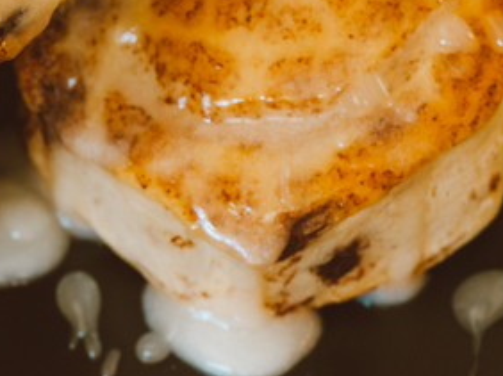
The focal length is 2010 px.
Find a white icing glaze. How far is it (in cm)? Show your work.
Position in the image: (232, 339)
Opposite edges: (148, 325), (309, 351)
Size in the image = √((309 - 148)² + (351 - 325)²) = 163 px
Real size ≈ 1.9 cm
Distance from the camera = focal length · real size / size in the image = 2010 · 1.9 / 163 = 23.4 cm
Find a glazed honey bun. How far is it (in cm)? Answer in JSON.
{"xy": [313, 56], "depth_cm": 22.1}
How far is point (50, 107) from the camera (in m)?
0.235
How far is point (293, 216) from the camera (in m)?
0.220
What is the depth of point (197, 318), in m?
0.237
